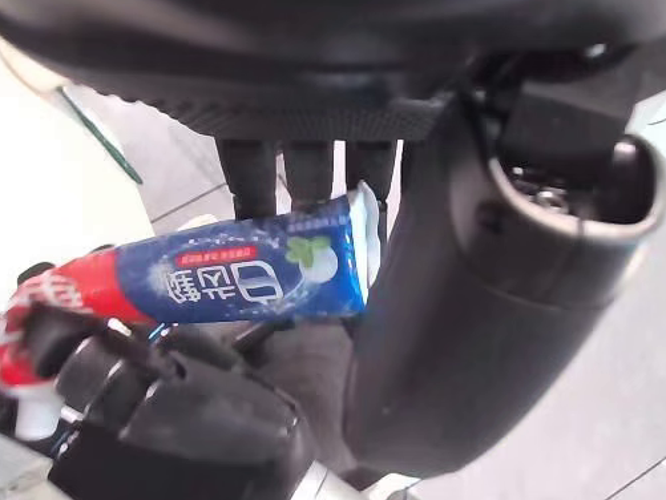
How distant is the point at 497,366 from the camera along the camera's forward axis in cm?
8.5

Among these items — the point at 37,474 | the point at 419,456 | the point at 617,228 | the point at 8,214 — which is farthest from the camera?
the point at 8,214

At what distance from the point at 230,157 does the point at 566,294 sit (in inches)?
4.06

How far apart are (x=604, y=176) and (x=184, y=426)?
0.148 metres

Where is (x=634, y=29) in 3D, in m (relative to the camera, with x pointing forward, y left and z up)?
(0.055, -0.043, 0.031)

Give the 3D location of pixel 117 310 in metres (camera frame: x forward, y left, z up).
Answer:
(0.157, 0.080, -0.023)

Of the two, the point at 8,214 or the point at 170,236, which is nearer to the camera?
the point at 170,236

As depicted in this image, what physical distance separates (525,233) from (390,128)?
3.5 centimetres

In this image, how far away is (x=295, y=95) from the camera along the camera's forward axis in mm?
67

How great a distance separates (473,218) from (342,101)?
30 millimetres

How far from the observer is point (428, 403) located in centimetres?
9.8

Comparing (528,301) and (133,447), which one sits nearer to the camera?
(528,301)

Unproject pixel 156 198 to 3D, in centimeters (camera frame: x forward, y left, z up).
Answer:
(77.8, 32.7, 9.5)

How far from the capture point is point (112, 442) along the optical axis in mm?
153

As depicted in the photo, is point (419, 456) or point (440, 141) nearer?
point (440, 141)

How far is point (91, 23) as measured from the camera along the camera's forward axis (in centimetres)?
6.1

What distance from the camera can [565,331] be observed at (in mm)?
76

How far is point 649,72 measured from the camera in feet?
0.192

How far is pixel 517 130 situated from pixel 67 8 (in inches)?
2.62

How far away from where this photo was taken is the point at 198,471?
0.483 feet

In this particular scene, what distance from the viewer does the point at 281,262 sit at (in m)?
0.131

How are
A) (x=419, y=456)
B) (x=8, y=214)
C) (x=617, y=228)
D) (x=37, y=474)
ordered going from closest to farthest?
(x=617, y=228)
(x=419, y=456)
(x=37, y=474)
(x=8, y=214)
